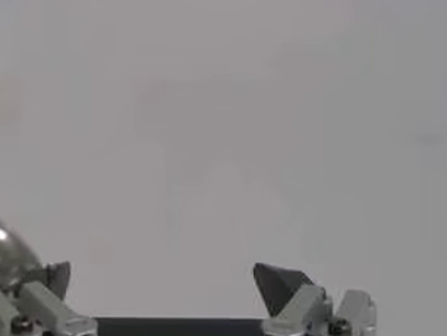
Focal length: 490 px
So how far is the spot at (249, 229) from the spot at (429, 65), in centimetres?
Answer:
22.2 cm
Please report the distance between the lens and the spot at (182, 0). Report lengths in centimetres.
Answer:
62.3 cm
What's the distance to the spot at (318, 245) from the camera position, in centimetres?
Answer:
46.1 cm
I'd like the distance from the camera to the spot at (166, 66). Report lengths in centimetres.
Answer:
62.9 cm
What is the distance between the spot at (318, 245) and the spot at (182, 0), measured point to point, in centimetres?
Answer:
35.6 cm
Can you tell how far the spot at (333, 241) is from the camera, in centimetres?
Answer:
45.4 cm
